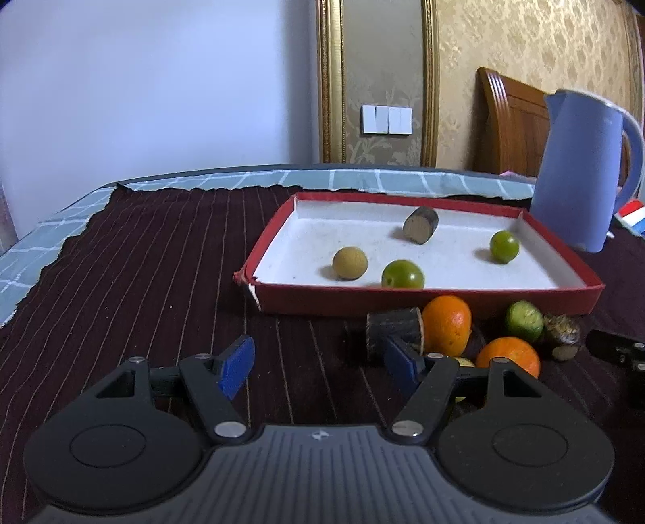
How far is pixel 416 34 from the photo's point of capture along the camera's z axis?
0.717 meters

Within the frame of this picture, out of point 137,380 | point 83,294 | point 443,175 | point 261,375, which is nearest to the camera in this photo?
point 137,380

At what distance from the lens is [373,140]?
87.4 cm

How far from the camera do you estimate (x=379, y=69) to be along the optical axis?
2.507 feet

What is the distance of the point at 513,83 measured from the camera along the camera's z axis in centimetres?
85.6

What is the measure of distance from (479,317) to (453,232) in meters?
0.162

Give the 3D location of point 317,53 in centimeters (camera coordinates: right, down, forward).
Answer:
(-0.5, -61.0, 70.5)

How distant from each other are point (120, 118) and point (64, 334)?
857 mm

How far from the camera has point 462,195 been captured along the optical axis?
0.444 meters

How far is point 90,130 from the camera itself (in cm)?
71.1

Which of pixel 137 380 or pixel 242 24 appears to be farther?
pixel 242 24

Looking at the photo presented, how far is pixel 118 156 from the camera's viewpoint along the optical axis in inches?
30.90

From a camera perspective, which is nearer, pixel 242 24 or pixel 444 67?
pixel 242 24

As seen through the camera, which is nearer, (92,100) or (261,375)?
(261,375)

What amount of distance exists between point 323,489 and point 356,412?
122 millimetres

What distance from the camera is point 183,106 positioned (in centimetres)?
77.2

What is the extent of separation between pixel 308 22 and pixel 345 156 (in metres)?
0.463

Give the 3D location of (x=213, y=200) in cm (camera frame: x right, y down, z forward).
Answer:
(-17.1, -11.0, 46.5)

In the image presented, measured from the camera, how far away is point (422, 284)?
22.6cm

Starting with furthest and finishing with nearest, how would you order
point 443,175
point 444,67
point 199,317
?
point 444,67
point 443,175
point 199,317

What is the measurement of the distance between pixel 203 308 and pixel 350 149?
77.1 cm

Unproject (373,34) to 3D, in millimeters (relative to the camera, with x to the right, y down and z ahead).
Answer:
(163, -701, 704)

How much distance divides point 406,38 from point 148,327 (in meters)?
1.009
